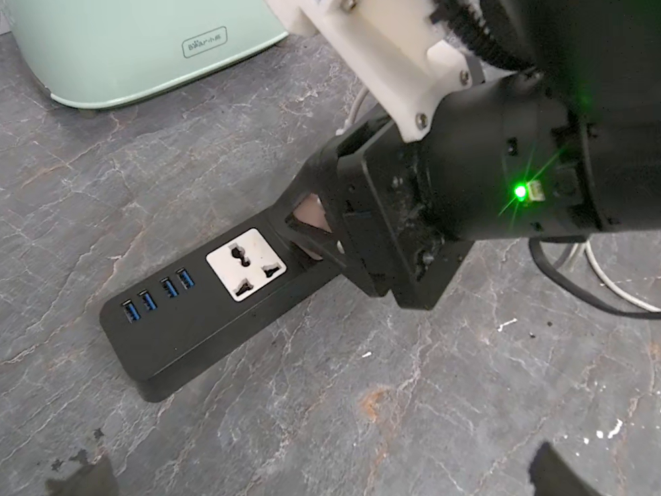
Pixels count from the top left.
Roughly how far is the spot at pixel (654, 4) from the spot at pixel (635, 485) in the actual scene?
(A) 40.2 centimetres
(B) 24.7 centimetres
B
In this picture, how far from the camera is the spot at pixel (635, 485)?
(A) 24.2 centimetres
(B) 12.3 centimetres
A
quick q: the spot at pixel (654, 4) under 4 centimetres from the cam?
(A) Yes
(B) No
B
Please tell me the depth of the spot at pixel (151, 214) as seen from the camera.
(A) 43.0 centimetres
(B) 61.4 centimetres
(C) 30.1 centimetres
C
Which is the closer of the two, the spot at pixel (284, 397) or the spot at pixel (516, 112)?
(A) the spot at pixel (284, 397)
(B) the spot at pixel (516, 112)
B
